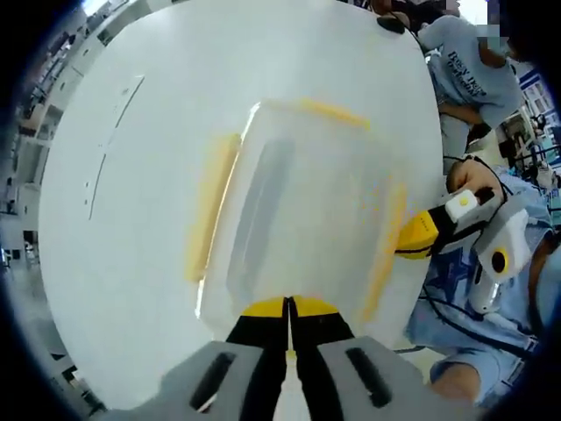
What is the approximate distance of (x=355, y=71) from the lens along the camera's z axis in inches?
8.44

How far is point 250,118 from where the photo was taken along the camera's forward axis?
0.20 meters

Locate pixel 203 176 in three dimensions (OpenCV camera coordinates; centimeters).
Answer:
(-9.5, -3.8, 19.9)

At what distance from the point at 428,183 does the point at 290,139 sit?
0.20 metres

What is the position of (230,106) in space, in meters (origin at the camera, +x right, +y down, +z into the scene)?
(-0.071, -0.133, 0.205)

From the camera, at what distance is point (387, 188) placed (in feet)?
0.66

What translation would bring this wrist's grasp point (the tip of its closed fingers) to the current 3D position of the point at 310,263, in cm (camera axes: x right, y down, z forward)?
(3.1, 0.9, 7.1)

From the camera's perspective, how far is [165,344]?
18.1 cm

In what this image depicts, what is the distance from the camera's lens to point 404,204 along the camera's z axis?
0.662 ft

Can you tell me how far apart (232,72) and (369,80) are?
0.686 feet

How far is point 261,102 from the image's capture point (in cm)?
20.7

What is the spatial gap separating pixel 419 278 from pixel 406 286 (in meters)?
0.03

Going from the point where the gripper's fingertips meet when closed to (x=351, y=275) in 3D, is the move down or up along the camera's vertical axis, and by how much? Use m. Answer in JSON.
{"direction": "down", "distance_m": 0.026}

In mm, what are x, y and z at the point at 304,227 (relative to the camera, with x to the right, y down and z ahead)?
(21, 20, 197)

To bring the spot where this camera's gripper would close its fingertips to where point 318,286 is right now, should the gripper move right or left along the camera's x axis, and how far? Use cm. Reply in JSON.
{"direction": "right", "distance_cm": 4.0}

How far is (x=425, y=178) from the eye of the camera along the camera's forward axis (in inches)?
8.08

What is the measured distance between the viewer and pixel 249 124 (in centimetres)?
20.4

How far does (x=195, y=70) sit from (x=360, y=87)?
26.2cm

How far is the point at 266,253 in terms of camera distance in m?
0.20

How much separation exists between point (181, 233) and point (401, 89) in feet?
1.30

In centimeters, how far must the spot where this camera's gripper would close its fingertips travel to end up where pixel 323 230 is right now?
9.0

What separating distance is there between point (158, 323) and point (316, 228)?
0.27 metres
